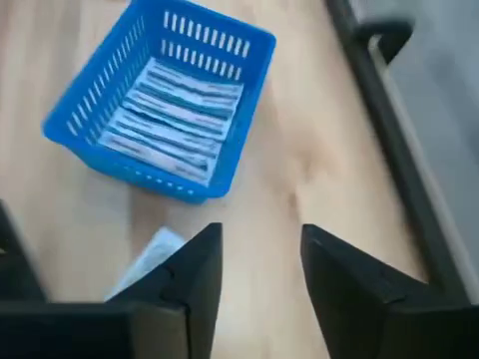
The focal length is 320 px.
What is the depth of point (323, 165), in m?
0.284
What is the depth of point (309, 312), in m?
0.227
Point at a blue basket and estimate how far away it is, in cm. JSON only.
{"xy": [163, 100], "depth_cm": 27.8}
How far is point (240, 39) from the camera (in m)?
0.268
